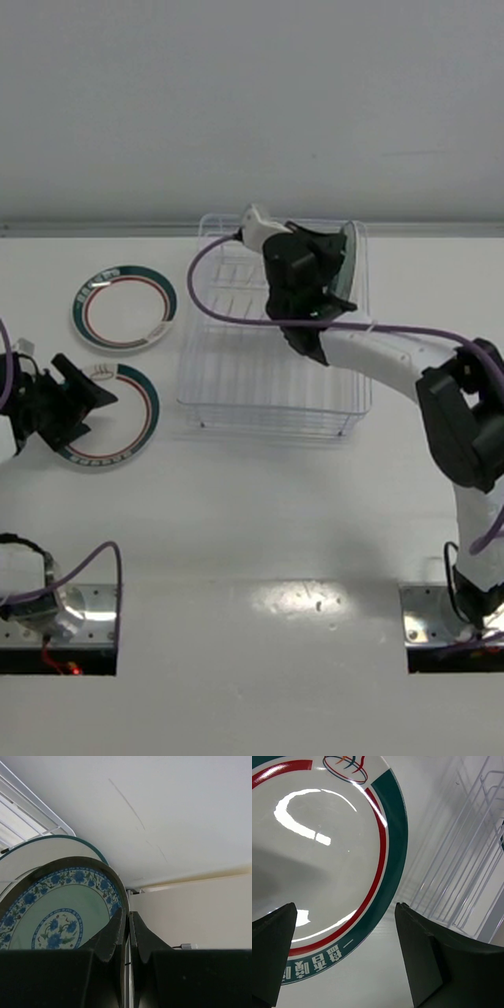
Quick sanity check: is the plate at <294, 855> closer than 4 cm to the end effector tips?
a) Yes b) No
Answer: b)
